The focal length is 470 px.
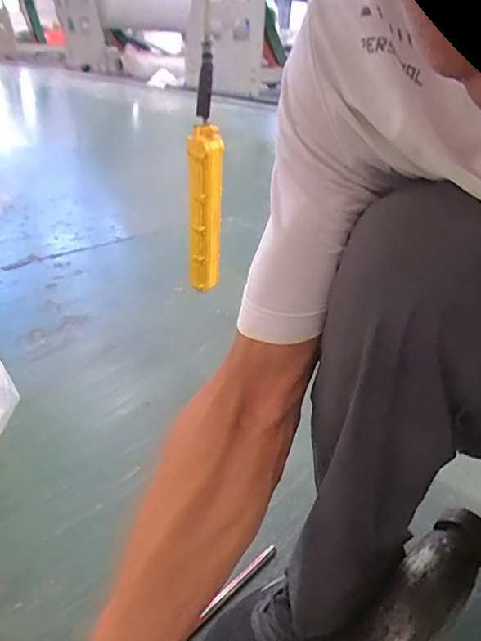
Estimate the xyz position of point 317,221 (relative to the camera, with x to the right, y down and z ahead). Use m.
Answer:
(0.048, -0.062, 0.293)

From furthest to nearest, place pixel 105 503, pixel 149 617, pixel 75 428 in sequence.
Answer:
pixel 75 428 > pixel 105 503 > pixel 149 617

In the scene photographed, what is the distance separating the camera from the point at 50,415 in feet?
2.77

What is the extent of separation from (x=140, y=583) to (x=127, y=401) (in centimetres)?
62.6

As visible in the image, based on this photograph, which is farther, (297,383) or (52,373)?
(52,373)

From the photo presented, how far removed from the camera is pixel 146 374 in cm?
101.4

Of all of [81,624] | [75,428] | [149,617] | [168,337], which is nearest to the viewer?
[149,617]

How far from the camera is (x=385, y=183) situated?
284mm

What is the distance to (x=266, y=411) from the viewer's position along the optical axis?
343 mm

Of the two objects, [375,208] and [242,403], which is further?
[242,403]

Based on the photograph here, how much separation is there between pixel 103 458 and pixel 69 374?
0.844 ft

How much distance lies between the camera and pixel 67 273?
146.9 centimetres

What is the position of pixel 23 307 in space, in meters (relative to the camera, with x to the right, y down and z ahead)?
(-0.566, -0.033, 1.223)

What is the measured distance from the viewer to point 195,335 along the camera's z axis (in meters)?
1.15

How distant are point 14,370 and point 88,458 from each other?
0.970 ft

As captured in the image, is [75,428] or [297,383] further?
[75,428]

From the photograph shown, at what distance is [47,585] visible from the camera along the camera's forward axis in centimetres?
59.6

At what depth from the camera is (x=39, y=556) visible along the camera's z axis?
62.8 cm

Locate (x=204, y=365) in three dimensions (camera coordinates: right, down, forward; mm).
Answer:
(-81, 99, 1038)

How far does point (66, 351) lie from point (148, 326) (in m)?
0.21

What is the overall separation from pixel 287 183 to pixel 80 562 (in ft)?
1.89

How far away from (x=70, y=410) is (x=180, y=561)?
617mm

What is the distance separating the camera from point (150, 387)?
971mm
